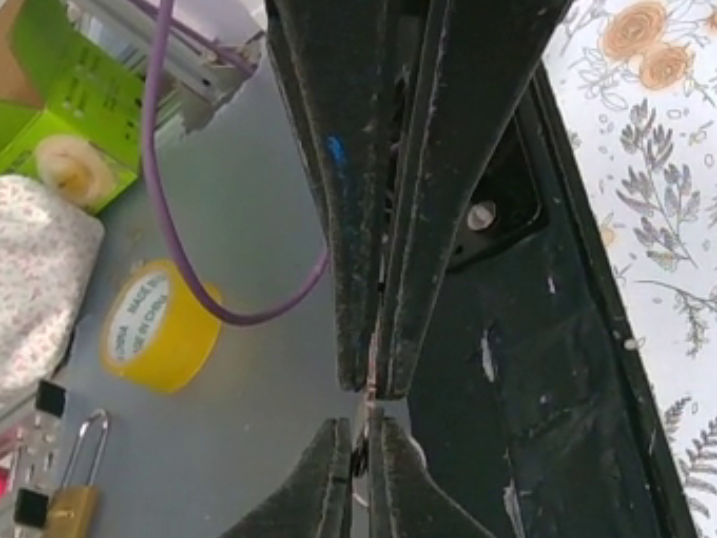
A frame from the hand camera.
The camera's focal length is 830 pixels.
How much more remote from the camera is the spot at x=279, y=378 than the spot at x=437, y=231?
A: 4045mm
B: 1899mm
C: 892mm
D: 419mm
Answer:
D
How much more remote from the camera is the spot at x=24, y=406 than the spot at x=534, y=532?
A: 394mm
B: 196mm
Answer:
A
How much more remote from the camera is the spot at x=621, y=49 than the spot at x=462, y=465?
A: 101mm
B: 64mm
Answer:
B
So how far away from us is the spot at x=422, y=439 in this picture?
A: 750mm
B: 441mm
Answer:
B
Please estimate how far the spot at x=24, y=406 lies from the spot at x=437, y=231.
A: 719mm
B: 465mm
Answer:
A
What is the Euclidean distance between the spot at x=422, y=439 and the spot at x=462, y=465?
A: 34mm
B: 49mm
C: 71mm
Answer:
A
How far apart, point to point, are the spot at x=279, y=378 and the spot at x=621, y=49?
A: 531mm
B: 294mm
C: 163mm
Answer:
B
